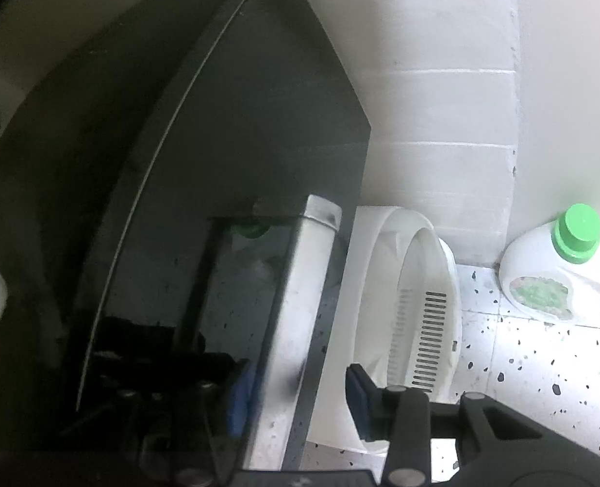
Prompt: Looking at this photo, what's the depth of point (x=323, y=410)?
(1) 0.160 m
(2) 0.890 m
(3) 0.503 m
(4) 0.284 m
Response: (4)

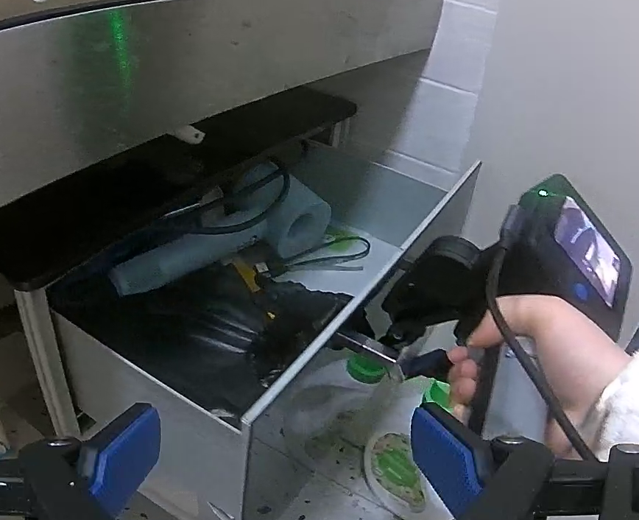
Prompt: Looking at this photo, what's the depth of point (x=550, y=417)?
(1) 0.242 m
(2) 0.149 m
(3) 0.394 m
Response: (1)

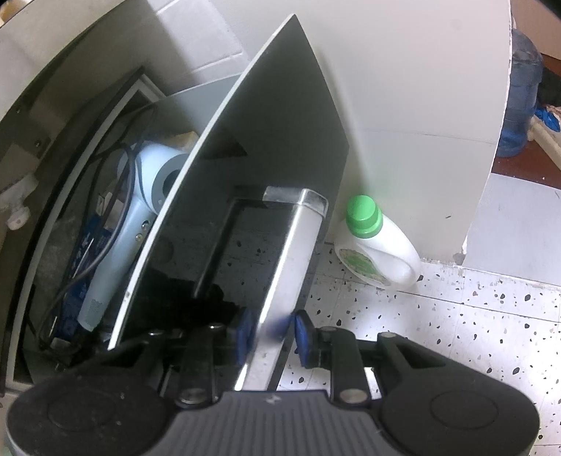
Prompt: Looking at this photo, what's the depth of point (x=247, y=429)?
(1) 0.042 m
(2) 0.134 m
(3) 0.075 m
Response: (1)

